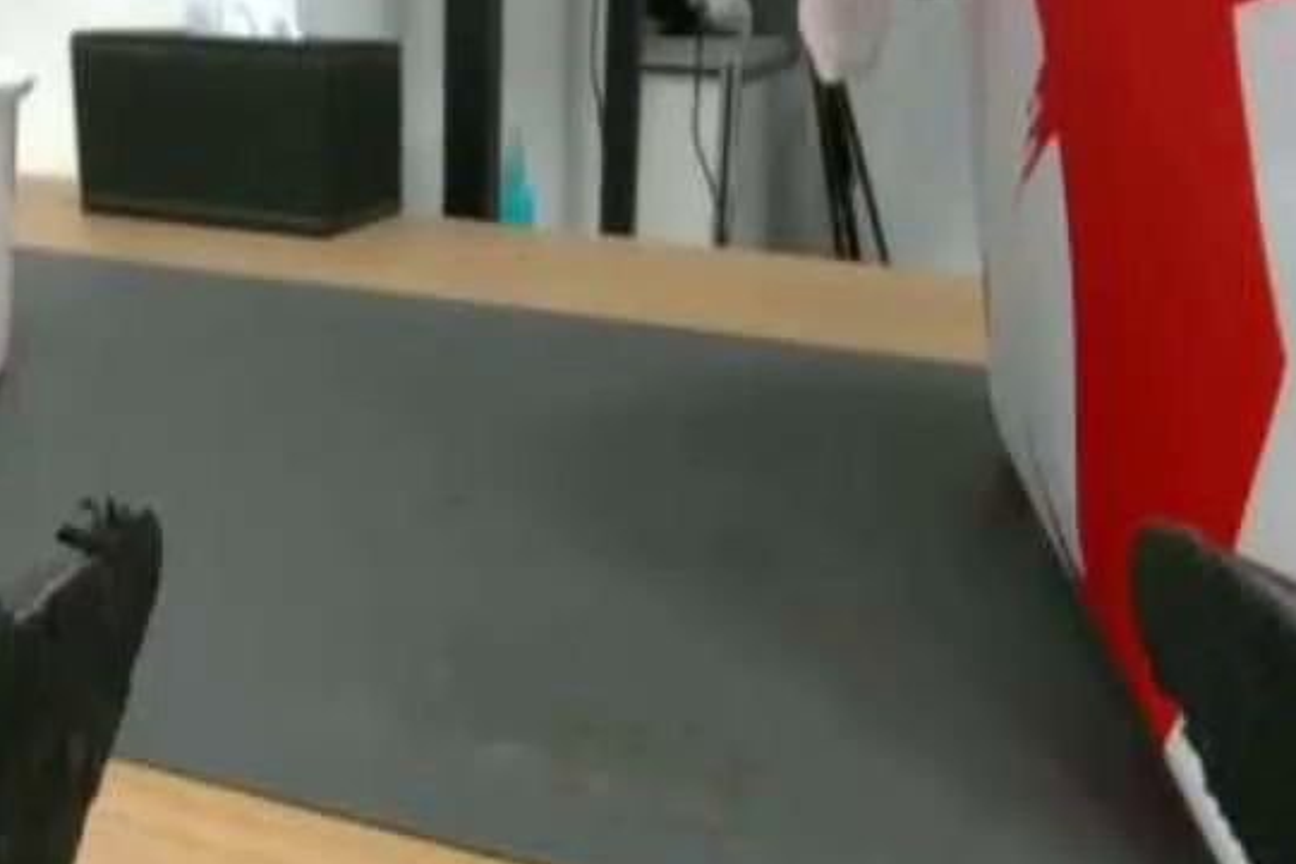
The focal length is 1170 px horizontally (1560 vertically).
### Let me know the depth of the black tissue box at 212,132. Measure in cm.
Looks like 80.7 centimetres.

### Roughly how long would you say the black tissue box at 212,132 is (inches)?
Maybe 8.9 inches.

